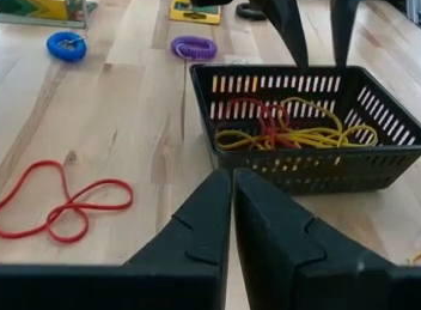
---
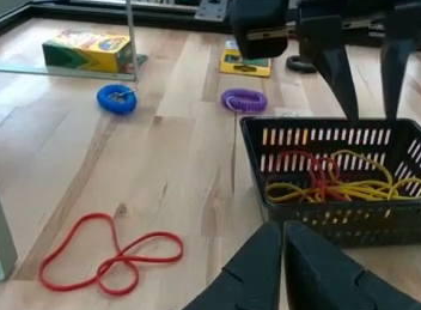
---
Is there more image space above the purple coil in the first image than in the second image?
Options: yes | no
no

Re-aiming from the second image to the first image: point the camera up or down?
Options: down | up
down

